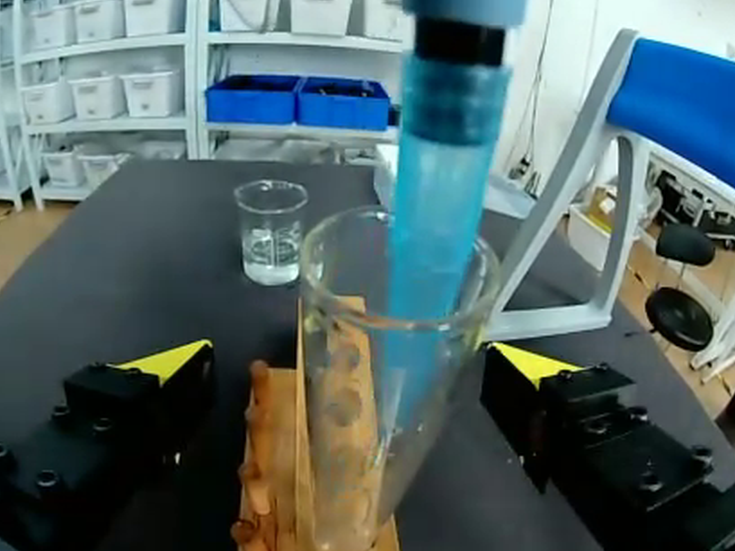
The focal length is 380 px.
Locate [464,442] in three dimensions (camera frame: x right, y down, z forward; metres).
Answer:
(0.066, 0.117, 0.238)

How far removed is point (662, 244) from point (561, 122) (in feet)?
5.422

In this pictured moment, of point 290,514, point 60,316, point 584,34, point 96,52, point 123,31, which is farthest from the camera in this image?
point 584,34

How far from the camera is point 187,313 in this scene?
1.003 feet

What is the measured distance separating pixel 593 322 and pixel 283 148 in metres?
1.921

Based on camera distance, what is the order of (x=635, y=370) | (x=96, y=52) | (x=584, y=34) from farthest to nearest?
(x=584, y=34) → (x=96, y=52) → (x=635, y=370)

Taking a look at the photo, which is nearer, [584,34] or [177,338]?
[177,338]

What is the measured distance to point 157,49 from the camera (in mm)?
1646

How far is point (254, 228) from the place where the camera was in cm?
31.4

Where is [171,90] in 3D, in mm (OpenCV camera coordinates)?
(-958, -869, 1502)

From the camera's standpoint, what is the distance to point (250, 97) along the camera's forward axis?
1465mm

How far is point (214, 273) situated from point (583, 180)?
33.6 cm

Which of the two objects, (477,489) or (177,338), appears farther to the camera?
(177,338)

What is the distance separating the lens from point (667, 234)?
1038 mm

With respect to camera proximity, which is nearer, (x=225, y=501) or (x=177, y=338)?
(x=225, y=501)

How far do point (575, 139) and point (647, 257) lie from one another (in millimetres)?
2532

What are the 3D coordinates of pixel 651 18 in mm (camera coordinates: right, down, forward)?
(2315, -1880, 1830)

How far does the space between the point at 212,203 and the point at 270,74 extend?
1834 mm

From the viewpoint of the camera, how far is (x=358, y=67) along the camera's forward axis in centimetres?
195.8

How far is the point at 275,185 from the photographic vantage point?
13.57 inches

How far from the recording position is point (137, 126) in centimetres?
152.0

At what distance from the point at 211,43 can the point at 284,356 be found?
5.826 ft

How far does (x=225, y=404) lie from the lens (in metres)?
0.242
